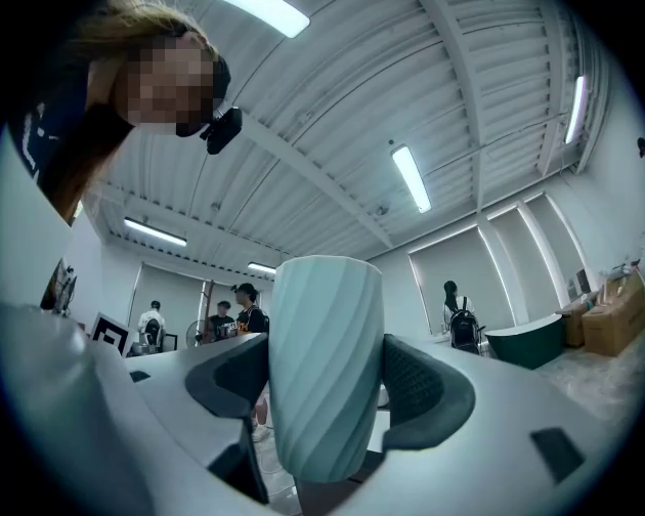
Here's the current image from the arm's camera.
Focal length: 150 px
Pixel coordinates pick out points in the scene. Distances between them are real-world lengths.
point (414, 203) distance from point (384, 227) = 80 cm
lens-to-point (414, 203) distance = 245 cm
point (389, 323) to point (293, 241) straight line = 282 cm
camera depth of point (458, 288) = 248 cm
